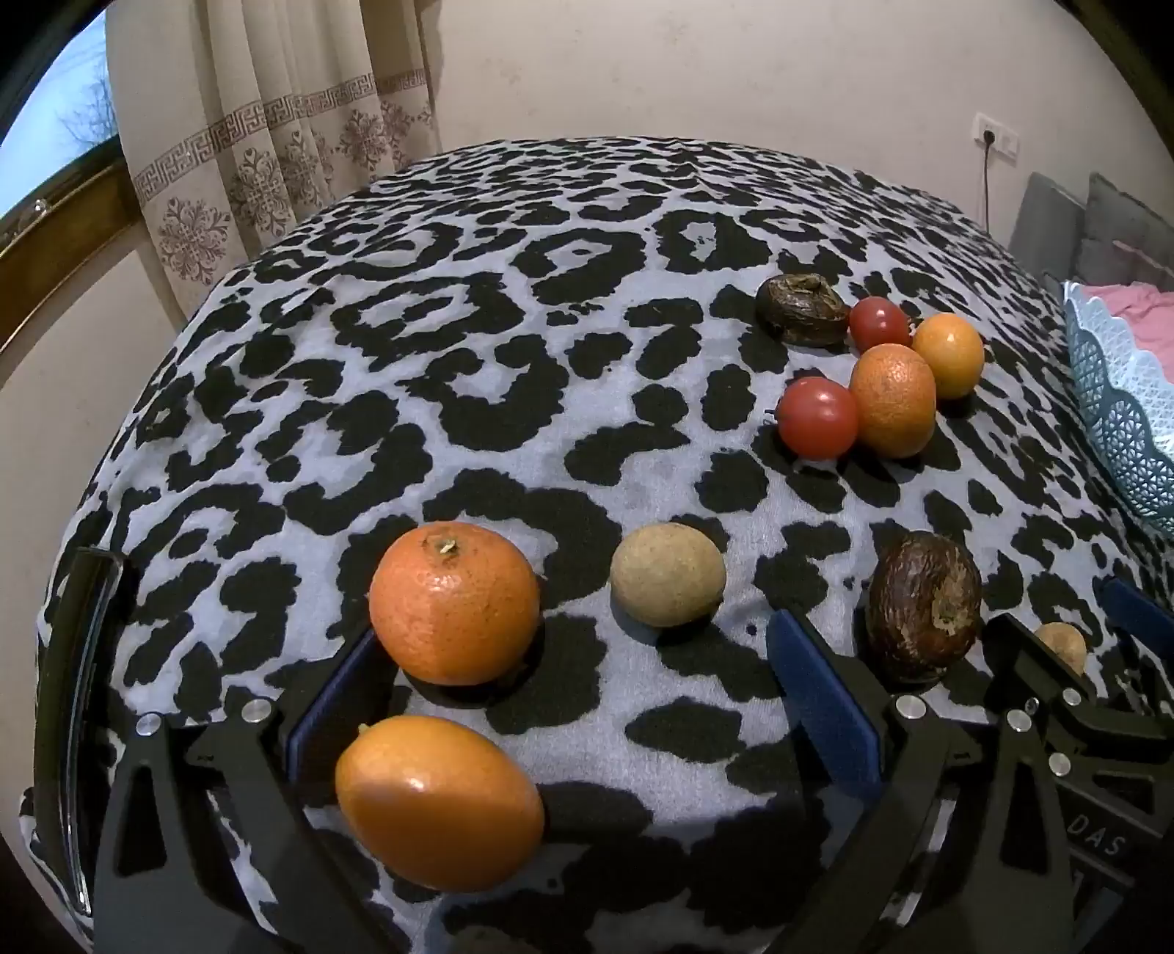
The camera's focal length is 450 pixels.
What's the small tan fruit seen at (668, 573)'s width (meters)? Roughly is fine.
0.03 meters.
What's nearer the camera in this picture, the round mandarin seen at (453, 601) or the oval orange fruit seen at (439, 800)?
The oval orange fruit.
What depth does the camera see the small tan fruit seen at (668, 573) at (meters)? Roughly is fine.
0.10 meters.
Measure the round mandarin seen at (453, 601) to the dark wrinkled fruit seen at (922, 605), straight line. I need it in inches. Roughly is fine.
4 inches.
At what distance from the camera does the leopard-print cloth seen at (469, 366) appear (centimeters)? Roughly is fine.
17 centimeters.
